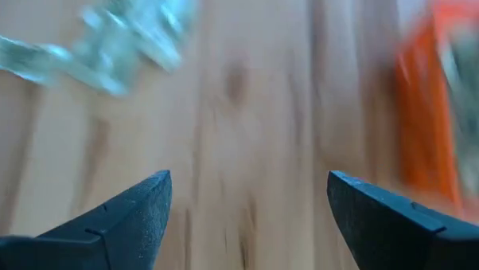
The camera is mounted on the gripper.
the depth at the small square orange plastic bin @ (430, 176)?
Depth: 18.1 centimeters.
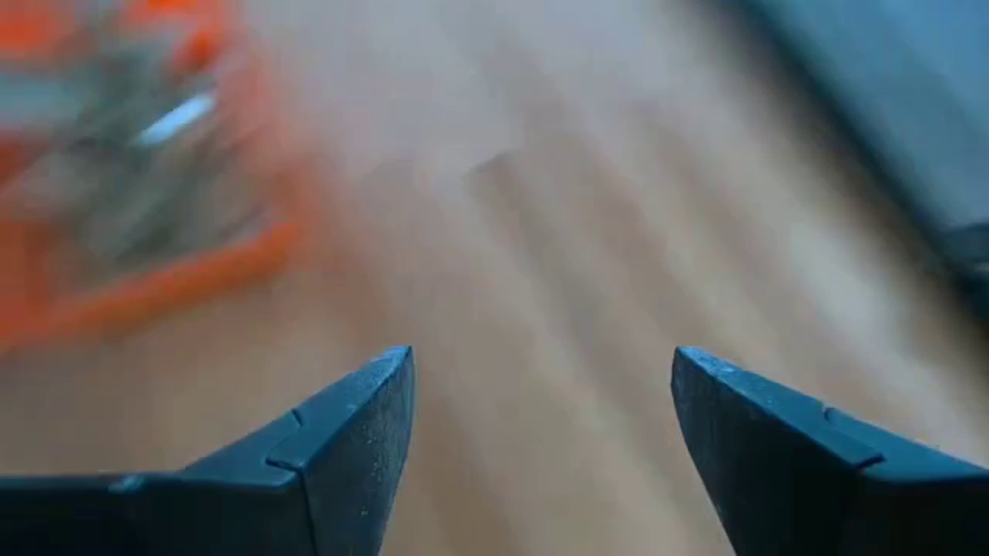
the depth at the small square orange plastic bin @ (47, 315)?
Depth: 19.2 centimeters.
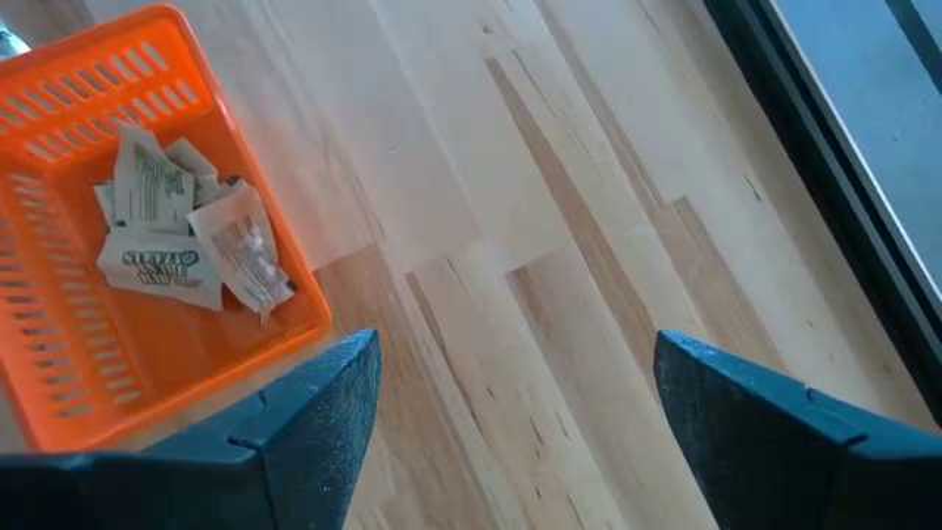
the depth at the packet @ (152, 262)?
Depth: 22.2 centimeters.
